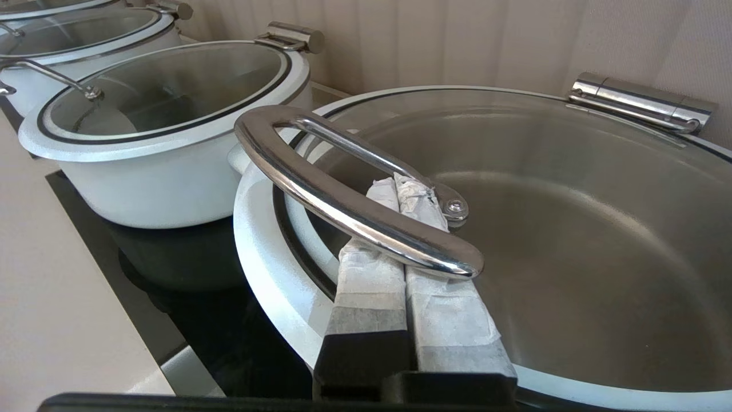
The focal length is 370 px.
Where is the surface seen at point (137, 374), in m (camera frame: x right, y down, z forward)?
(-0.182, 0.130, 0.282)

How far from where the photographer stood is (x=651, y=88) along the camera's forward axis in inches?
11.32

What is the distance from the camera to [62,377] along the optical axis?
11.24 inches

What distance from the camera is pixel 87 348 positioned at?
0.999ft

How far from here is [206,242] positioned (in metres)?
0.39

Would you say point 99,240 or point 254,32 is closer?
point 99,240

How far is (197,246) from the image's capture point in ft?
1.28

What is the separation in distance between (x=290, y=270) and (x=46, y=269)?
0.40 m

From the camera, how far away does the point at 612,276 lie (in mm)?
248

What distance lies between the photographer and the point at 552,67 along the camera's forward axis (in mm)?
336

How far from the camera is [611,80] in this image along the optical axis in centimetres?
30.2

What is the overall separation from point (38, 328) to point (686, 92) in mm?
583

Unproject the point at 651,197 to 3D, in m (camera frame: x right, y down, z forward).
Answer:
(0.197, -0.008, 0.249)

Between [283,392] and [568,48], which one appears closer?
[283,392]

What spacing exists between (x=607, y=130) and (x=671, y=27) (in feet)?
0.29

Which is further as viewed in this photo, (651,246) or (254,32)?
(254,32)

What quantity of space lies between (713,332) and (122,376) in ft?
1.31
